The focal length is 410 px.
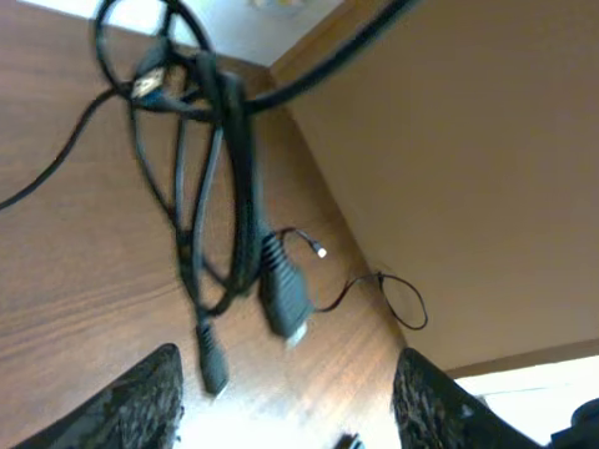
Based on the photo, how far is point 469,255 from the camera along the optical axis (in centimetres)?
83.1

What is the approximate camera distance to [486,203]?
2.621ft

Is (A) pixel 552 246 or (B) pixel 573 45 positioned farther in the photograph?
(A) pixel 552 246

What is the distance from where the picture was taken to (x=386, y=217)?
919 millimetres

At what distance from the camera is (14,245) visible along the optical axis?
386 mm

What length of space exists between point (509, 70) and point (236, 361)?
27.23 inches

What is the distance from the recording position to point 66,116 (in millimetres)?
493

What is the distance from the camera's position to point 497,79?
75.5 centimetres

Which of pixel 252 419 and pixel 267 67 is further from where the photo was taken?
pixel 267 67

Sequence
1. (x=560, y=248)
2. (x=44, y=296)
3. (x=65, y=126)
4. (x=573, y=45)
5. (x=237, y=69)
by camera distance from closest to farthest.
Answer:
(x=44, y=296), (x=65, y=126), (x=573, y=45), (x=560, y=248), (x=237, y=69)

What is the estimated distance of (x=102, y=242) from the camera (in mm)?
461

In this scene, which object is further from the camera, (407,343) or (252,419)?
(407,343)

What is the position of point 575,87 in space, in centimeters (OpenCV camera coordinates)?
(47.3, -23.4, 69.1)

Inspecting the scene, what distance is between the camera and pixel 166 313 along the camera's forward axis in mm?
484

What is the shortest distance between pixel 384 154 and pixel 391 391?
495 millimetres

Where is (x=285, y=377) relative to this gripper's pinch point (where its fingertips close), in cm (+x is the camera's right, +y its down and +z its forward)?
(-1.9, 19.1, 49.9)

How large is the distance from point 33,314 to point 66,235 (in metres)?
0.093

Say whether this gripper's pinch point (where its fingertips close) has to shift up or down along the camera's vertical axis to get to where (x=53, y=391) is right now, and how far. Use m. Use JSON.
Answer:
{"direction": "down", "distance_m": 0.116}

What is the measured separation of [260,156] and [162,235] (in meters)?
0.320

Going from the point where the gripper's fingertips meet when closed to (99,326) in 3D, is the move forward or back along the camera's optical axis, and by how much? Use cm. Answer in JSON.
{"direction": "forward", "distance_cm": 32.1}

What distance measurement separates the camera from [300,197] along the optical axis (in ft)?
2.795

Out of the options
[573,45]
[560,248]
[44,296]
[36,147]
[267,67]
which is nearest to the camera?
[44,296]

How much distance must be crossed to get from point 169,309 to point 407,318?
2.000ft

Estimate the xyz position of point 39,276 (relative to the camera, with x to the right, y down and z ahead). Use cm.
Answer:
(-25.5, 5.1, 39.2)

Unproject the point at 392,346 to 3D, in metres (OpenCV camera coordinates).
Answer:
(0.203, 0.266, 0.883)

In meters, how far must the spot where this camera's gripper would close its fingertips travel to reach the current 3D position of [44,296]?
0.385

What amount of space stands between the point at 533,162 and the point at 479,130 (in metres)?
0.114
